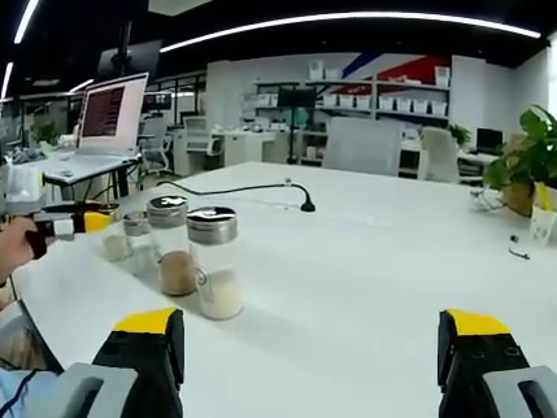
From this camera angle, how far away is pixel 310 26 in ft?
14.17

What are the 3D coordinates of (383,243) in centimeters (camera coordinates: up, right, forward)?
(-6.8, 19.9, 49.6)

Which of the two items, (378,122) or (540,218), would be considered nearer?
(540,218)

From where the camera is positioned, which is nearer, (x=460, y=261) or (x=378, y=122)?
(x=460, y=261)

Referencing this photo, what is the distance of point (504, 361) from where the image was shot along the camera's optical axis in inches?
2.18

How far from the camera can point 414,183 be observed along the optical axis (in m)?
1.00

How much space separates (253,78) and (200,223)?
580.3 cm

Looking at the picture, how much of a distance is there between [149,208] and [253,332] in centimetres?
18.8

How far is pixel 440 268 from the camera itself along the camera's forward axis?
394 millimetres

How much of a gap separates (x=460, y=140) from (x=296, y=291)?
319.7cm

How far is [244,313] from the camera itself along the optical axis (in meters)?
0.32

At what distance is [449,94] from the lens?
3.89 metres

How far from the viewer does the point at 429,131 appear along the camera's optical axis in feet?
5.80

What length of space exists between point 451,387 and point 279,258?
391 millimetres

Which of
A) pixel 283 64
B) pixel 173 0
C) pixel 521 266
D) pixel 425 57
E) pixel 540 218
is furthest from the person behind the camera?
pixel 283 64

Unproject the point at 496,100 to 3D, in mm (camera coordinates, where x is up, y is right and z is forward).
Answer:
(1935, 3907, 3505)

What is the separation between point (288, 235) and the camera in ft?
1.76

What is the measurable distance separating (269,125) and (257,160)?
1.70 meters

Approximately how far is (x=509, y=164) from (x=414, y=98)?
450.3 centimetres

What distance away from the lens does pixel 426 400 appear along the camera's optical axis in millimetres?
174

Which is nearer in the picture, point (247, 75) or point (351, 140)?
point (351, 140)

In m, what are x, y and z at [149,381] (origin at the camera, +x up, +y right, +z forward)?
(-0.050, -0.039, 0.062)

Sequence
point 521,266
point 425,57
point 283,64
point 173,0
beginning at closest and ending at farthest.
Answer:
point 521,266
point 173,0
point 425,57
point 283,64
